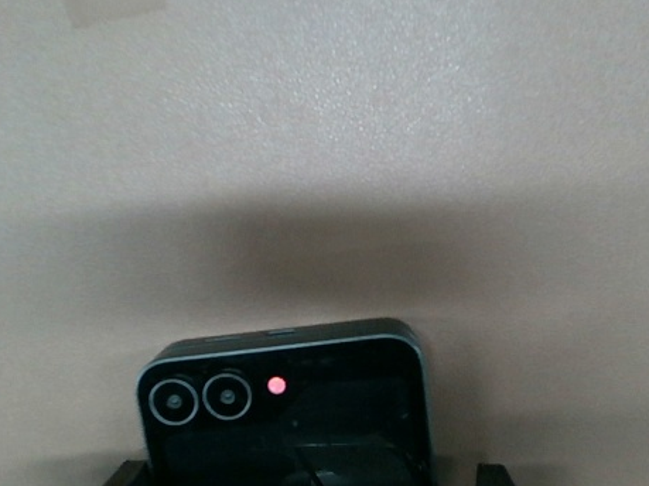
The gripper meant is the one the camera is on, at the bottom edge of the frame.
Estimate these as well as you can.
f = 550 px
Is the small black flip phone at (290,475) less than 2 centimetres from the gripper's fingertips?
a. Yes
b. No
b
